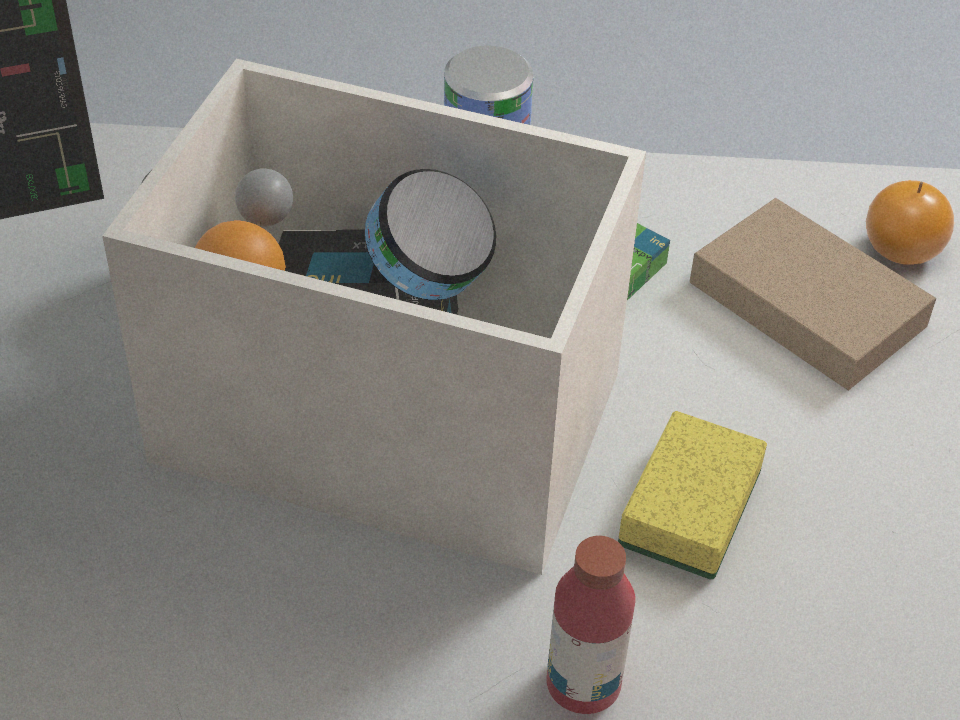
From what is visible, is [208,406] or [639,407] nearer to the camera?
[208,406]

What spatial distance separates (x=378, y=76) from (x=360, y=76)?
30mm

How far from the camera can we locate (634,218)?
3.559 ft

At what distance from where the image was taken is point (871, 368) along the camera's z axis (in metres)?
1.22

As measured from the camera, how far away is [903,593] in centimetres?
108.1

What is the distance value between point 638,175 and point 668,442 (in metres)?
0.20

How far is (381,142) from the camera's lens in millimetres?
1115

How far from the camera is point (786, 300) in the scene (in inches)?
48.42

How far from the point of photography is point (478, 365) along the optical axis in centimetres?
95.6

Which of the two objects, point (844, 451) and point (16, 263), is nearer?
point (844, 451)

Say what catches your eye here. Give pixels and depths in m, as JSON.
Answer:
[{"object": "sponge", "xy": [692, 494], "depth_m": 1.094}, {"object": "can", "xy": [430, 234], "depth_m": 1.039}]

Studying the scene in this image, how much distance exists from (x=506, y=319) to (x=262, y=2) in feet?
5.75

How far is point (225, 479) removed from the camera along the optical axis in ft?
3.70

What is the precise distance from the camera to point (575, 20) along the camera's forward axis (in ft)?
9.11

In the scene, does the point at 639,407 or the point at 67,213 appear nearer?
the point at 639,407

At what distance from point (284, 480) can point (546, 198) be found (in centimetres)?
27.0

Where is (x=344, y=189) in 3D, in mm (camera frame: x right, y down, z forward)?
(-100, -125, 1159)

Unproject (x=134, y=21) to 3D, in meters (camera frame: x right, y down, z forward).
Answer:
(-0.602, -0.589, 2.742)
